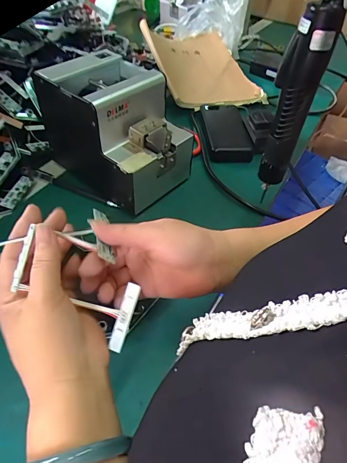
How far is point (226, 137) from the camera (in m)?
0.600
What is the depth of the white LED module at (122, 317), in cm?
26.2
